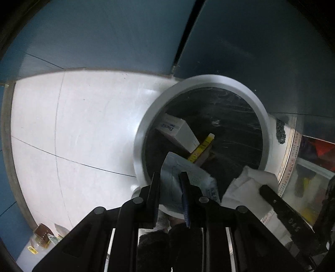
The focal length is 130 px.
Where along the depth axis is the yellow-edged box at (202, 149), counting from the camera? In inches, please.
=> ~10.4 inches.
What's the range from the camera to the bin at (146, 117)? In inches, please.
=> ~7.3 inches.
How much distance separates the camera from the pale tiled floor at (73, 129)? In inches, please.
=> ~15.8 inches.
